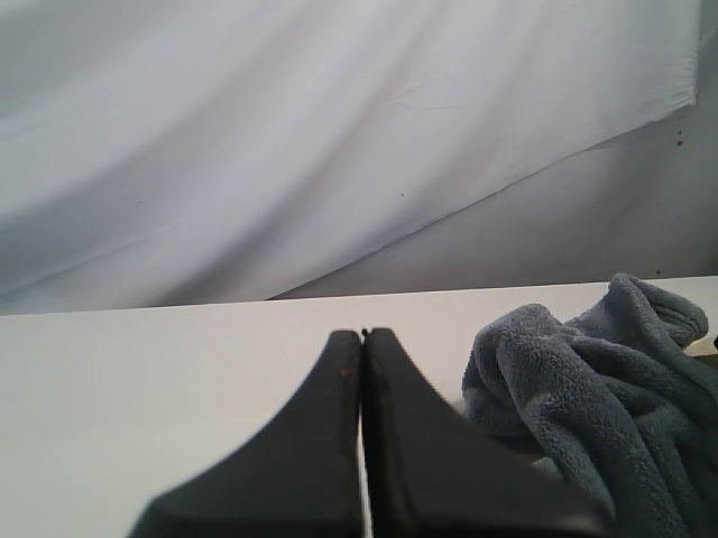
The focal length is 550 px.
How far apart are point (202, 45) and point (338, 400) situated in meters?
0.583

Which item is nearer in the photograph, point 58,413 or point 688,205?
point 58,413

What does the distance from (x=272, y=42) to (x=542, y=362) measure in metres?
0.483

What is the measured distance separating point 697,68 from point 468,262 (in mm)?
372

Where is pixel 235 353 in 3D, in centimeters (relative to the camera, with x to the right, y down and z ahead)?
(-10.2, 9.1, 46.1)

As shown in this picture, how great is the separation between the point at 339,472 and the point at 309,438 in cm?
1.1

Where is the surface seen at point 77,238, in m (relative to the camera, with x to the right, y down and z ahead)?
(-0.330, -0.007, 0.658)

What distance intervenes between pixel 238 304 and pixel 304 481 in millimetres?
487

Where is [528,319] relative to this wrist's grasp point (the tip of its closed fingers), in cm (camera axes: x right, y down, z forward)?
(8.4, 0.6, 15.7)

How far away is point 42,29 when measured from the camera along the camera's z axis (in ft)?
1.827

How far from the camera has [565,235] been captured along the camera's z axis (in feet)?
2.583

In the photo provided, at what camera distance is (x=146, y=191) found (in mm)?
651

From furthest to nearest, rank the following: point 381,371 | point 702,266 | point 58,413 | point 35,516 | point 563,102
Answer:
point 702,266 → point 563,102 → point 58,413 → point 35,516 → point 381,371

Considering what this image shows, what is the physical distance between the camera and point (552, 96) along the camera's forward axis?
688 millimetres

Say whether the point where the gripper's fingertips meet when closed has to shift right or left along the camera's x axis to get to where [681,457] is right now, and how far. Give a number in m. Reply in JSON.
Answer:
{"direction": "right", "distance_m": 0.129}

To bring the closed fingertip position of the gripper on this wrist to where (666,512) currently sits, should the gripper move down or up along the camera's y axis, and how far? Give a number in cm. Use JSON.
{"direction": "down", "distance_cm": 6.9}

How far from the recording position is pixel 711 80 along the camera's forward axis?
703mm

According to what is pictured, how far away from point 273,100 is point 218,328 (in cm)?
27.8

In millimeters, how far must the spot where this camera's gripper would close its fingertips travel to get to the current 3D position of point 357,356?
21

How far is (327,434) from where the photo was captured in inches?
2.94

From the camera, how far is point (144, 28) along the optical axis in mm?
577

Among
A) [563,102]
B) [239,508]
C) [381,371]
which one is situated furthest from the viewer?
[563,102]

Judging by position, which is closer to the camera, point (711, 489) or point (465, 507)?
point (465, 507)

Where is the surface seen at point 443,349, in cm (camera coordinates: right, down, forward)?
(7.2, 8.8, 46.1)

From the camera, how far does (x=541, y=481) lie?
2.44 inches

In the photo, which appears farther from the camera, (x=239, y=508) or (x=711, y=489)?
(x=711, y=489)

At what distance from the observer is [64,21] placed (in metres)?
0.559
